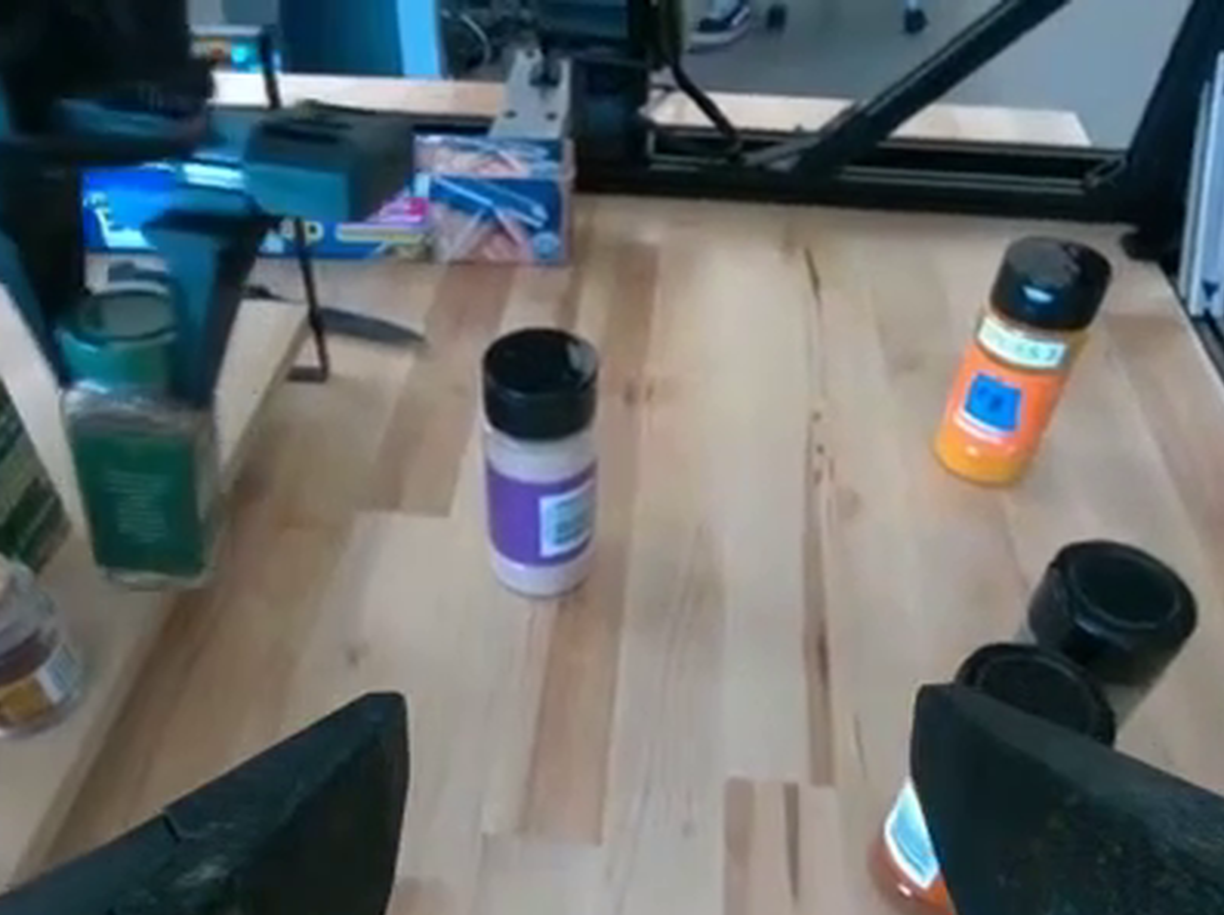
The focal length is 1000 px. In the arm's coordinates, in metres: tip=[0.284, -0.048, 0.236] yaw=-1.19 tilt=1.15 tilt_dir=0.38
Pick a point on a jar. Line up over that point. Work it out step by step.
Jar: at (137, 463)
Going straight down, the gripper lands: below the image
Error right in the image ~ -0.151 m
Error up in the image ~ 0.194 m
Image right, in the arm's axes = (cos(yaw), sin(yaw)) = (cos(-1.19), sin(-1.19)) = (0.372, -0.928)
Image up, in the arm's axes = (-sin(yaw), cos(yaw)) = (0.928, 0.372)
Move = error right * image right + error up * image up = -0.151 * (0.372, -0.928) + 0.194 * (0.928, 0.372) = (0.124, 0.212) m
New position = tip + move = (0.284, -0.048) + (0.124, 0.212) = (0.408, 0.164) m
Length of the move = sqrt(0.124**2 + 0.212**2) = 0.246 m
Lined up to begin with (within 0.02 m)? 0.246 >= 0.02, so no
